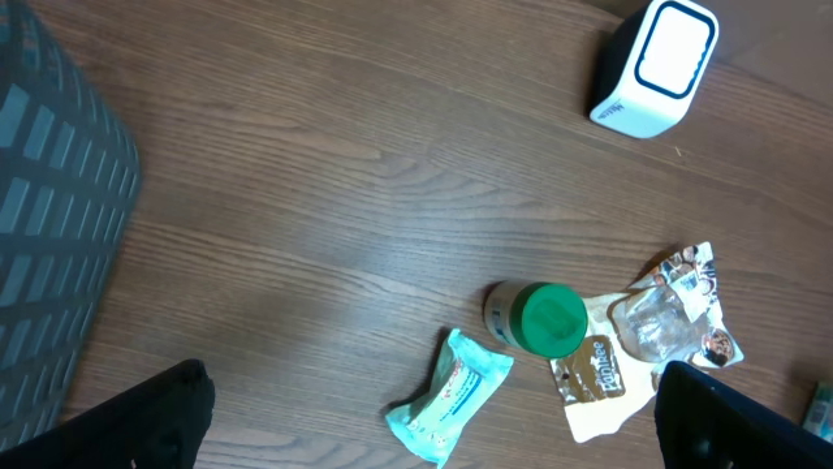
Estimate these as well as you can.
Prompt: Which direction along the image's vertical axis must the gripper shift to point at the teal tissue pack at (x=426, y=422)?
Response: down

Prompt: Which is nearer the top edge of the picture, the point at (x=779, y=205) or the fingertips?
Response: the point at (x=779, y=205)

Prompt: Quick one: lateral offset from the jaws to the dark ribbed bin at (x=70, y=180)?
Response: left 20.9 centimetres

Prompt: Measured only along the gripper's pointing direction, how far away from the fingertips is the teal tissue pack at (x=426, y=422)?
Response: 20.2 centimetres

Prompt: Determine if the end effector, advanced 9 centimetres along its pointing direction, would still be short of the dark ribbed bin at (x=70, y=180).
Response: yes

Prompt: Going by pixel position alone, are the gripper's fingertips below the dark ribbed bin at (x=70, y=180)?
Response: yes

